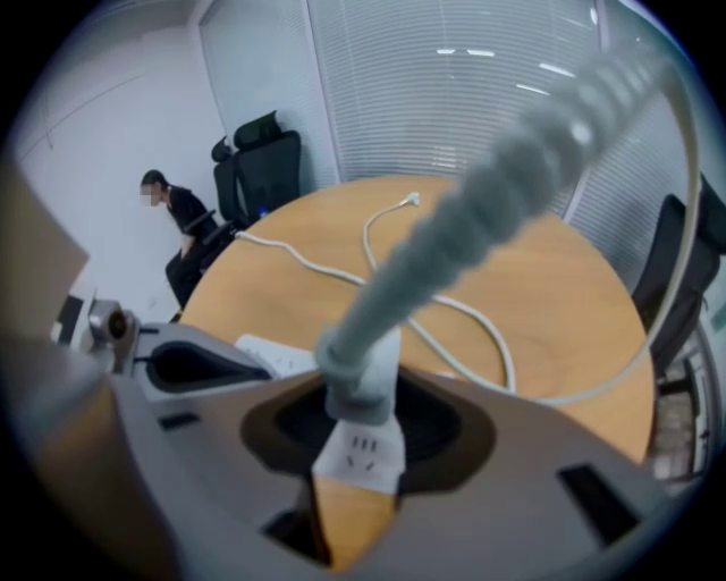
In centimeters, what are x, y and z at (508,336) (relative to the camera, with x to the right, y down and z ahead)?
(16.2, 5.7, 15.8)

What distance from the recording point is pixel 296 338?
18.7 cm

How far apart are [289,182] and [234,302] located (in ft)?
2.895

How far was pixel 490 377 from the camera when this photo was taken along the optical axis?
0.135m

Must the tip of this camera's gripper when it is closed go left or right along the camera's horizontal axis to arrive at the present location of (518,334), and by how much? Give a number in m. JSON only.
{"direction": "right", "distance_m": 0.185}

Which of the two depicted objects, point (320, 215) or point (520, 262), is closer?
point (520, 262)

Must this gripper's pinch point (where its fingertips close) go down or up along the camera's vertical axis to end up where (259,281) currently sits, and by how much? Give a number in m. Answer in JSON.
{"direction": "up", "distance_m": 0.061}

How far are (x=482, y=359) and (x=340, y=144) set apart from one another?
99.1cm

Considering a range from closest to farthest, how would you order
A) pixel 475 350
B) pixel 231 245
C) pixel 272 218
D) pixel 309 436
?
pixel 309 436 → pixel 475 350 → pixel 231 245 → pixel 272 218

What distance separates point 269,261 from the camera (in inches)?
11.77

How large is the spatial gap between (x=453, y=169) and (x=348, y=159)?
0.504 meters

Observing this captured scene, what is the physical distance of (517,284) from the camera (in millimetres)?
203

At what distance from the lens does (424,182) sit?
533 mm

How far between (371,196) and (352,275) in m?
0.325

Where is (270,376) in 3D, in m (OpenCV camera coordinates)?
(-0.078, 0.073, 0.120)

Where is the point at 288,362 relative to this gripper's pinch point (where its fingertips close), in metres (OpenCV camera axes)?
(-0.065, 0.017, 0.036)

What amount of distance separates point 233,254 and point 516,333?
54.2 centimetres

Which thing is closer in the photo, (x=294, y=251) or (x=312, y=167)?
(x=294, y=251)

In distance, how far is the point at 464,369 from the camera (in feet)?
0.467

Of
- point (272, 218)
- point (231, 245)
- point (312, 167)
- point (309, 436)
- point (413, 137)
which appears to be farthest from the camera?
point (312, 167)

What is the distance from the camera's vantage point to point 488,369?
0.140 meters

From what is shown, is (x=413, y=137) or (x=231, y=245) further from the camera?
(x=413, y=137)

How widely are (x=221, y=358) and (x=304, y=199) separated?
564 millimetres

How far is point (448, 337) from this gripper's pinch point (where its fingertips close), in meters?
0.115

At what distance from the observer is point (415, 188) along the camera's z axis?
0.484m

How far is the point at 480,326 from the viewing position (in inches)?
6.77

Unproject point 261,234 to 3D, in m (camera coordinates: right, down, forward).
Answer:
(-0.270, -0.135, 0.390)
